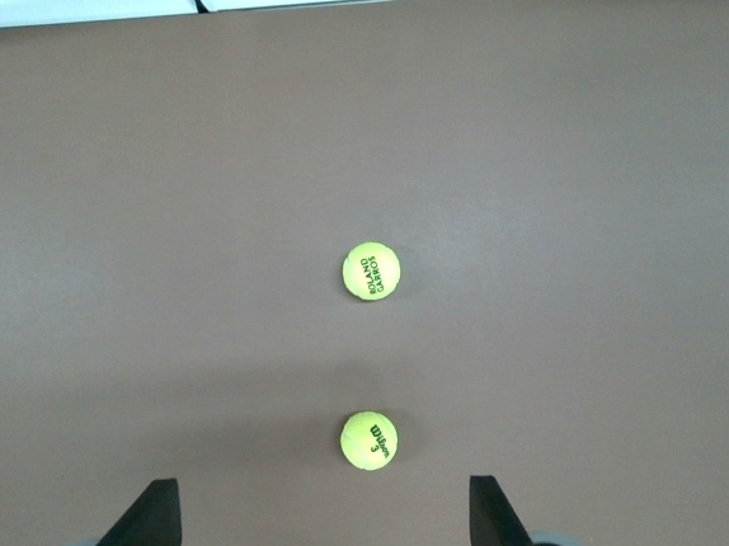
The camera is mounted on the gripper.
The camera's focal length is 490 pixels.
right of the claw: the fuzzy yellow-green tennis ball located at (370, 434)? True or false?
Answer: true
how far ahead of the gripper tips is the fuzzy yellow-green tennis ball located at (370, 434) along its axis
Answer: around 15.2 inches
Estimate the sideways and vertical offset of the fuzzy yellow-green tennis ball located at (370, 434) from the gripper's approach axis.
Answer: right: 1.2 inches, down: 5.2 inches
